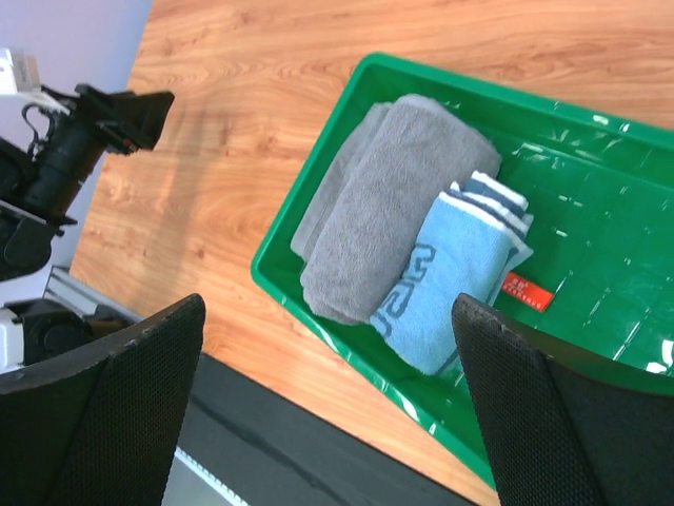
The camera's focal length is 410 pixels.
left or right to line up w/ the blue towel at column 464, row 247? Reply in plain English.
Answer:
Confirmed: right.
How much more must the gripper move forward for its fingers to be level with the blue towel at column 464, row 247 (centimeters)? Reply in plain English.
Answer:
Something like 10.3 centimetres.
